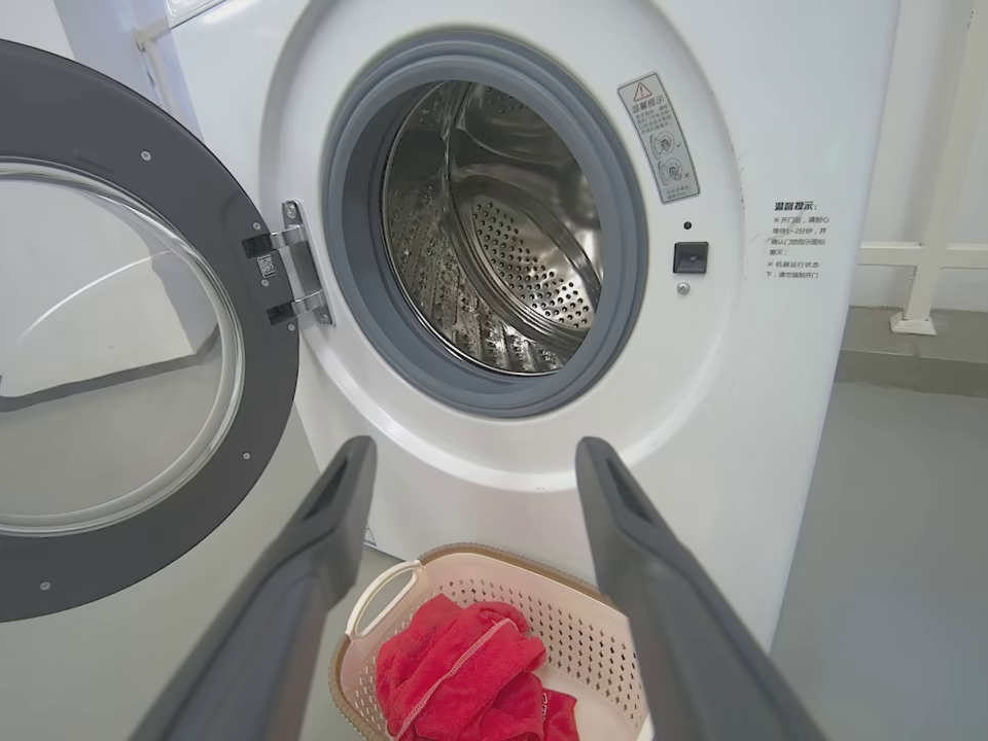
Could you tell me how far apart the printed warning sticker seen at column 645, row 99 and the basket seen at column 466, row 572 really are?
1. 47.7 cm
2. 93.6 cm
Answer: 1. 47.7 cm
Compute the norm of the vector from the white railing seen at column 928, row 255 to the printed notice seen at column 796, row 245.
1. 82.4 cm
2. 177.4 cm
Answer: 1. 82.4 cm
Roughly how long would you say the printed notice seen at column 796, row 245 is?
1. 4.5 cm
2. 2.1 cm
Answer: 1. 4.5 cm
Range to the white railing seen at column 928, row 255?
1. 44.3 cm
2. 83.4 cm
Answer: 2. 83.4 cm
